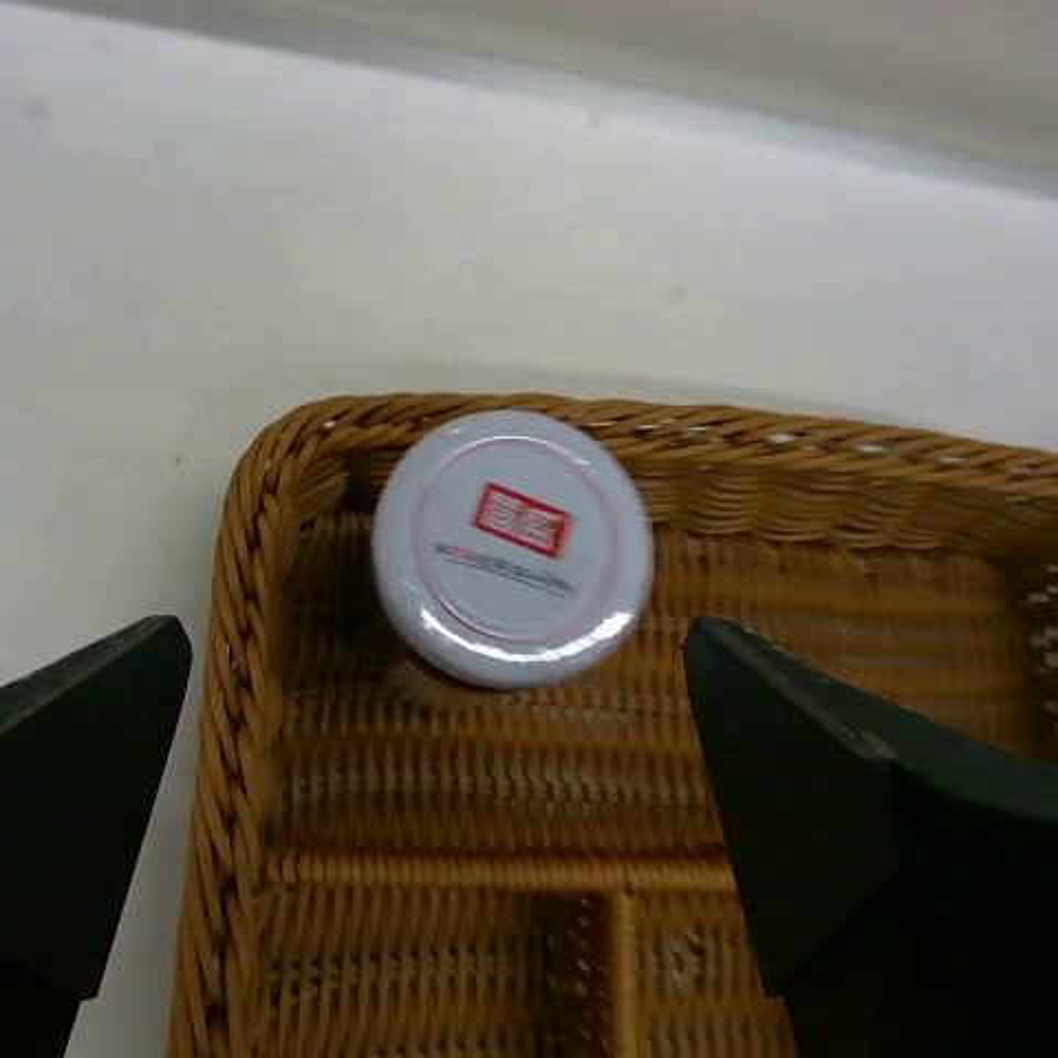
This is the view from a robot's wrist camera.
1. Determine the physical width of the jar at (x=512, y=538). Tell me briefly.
0.062 metres, roughly.
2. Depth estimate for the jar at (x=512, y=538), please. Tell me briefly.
Estimated at 0.187 metres.
